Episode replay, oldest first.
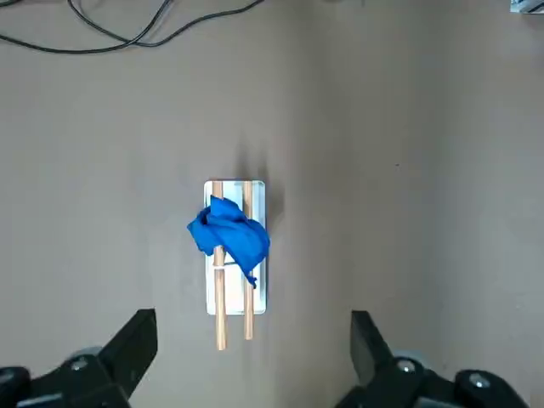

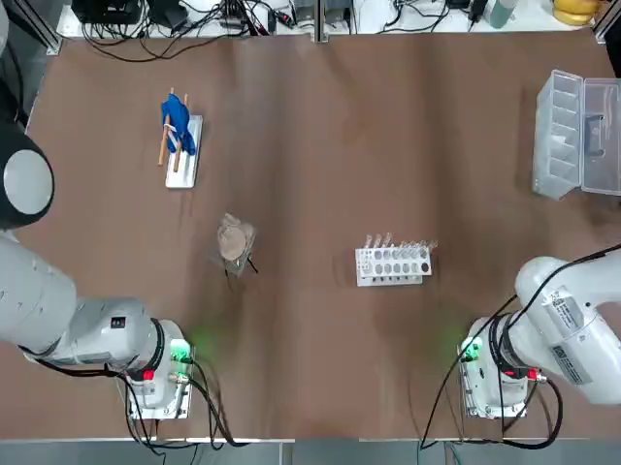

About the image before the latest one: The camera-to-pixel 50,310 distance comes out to 59 cm.
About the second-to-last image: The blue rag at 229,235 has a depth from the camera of 44 cm.
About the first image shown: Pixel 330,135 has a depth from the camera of 59 cm.
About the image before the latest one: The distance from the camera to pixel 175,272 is 60 cm.
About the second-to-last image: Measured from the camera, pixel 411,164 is 60 cm away.
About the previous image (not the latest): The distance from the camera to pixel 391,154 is 59 cm.
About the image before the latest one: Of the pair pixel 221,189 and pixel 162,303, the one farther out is pixel 162,303.
